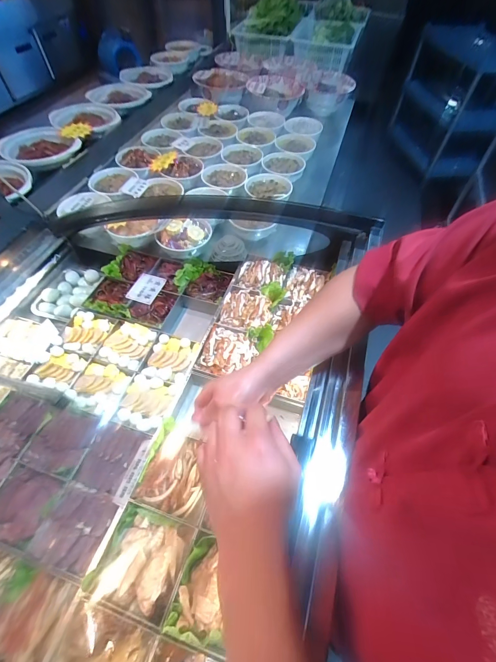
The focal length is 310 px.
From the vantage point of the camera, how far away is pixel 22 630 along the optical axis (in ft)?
1.57

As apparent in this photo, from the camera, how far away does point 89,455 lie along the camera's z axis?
0.63 m

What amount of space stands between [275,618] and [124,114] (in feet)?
5.98

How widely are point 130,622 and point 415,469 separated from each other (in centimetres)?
43.5

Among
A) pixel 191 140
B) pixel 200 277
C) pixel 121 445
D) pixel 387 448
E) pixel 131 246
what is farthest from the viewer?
pixel 191 140

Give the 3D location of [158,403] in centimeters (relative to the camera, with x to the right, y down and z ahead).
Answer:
(-19.9, 16.0, 68.6)

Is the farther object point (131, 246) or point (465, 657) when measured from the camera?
point (131, 246)

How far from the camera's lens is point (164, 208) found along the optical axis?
0.82 metres

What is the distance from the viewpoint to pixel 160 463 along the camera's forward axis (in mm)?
529

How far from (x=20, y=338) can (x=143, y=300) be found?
0.37 meters

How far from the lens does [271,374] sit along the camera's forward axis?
42.2 centimetres

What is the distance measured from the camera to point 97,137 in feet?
4.16

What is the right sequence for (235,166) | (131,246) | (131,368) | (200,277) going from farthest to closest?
(235,166)
(131,246)
(200,277)
(131,368)

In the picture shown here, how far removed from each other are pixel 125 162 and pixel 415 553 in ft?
4.77

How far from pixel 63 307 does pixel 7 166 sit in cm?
55.9

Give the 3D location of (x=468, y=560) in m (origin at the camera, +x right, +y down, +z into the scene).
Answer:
(0.134, 0.139, 0.188)

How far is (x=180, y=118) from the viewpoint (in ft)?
5.13

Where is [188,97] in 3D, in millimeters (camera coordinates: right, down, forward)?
(-325, -1268, 1683)

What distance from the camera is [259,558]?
246 millimetres

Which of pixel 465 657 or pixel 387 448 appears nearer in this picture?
pixel 465 657

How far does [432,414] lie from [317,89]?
7.414 ft

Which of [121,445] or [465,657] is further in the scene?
[121,445]

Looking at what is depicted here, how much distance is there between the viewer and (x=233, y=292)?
30.33 inches
